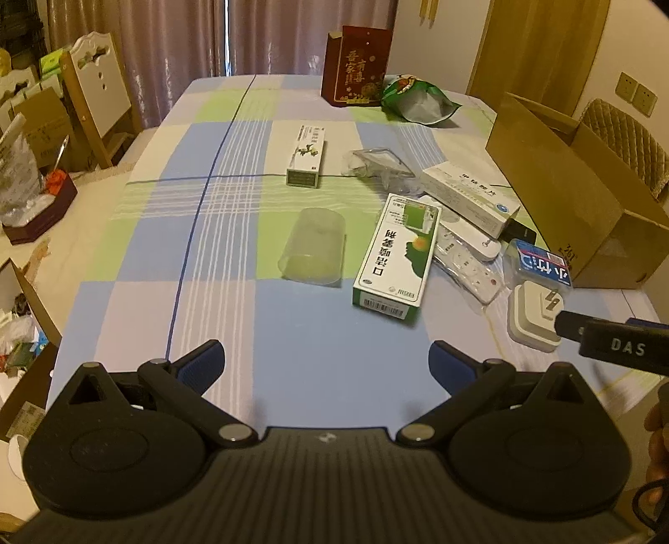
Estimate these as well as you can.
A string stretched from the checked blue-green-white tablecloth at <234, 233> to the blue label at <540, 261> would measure 32.0 cm.
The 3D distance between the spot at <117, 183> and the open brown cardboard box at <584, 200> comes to 102.7 cm.
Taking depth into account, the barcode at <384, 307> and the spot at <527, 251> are 17.8 cm apart.
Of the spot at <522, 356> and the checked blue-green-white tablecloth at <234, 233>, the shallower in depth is the spot at <522, 356>.
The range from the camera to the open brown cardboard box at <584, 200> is 26.0 cm.
